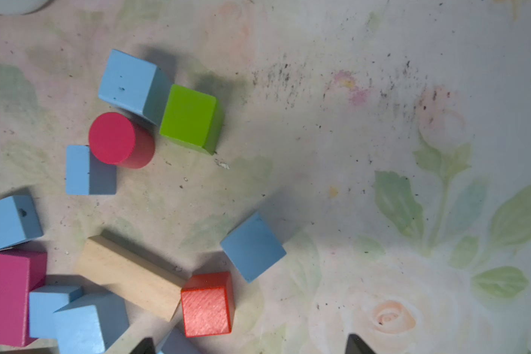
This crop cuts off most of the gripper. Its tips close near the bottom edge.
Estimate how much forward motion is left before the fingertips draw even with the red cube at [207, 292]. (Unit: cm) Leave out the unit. 5.5
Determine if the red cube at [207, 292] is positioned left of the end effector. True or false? True.
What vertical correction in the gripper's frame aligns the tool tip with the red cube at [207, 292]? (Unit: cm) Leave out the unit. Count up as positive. -3.0
